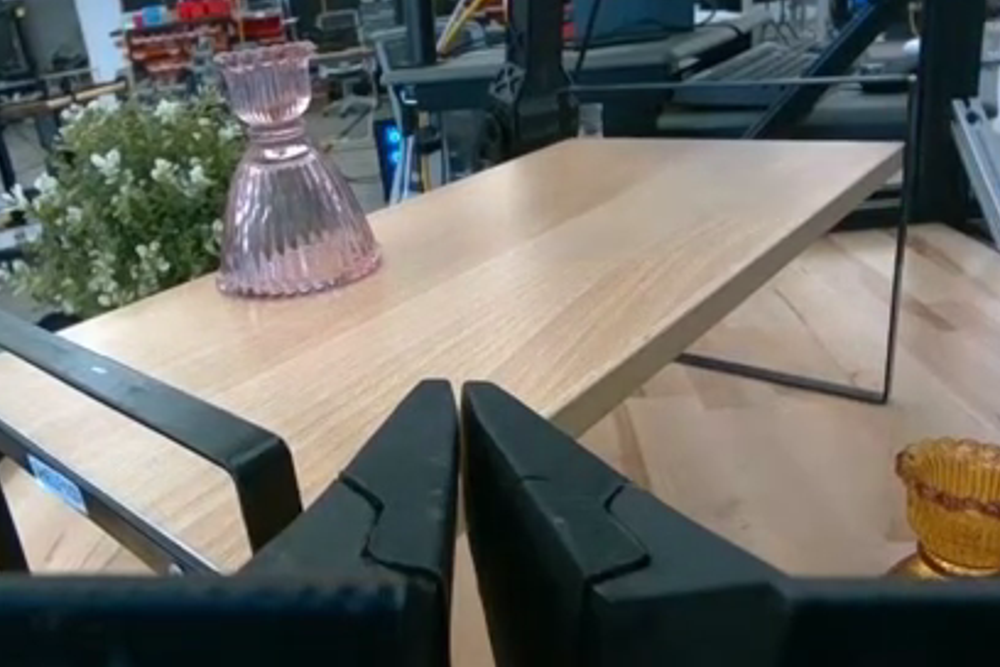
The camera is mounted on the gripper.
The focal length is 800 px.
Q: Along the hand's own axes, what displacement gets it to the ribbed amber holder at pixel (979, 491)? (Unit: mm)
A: Right: 172 millimetres, down: 90 millimetres, forward: 108 millimetres.
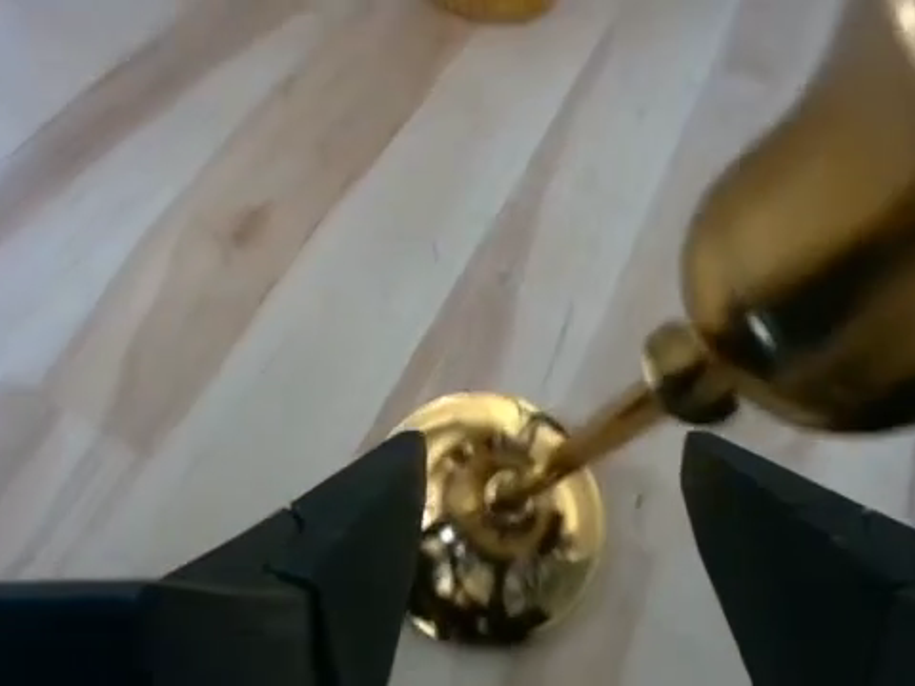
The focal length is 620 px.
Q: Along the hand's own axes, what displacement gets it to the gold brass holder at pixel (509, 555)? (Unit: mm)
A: Left: 8 millimetres, down: 46 millimetres, forward: 31 millimetres.
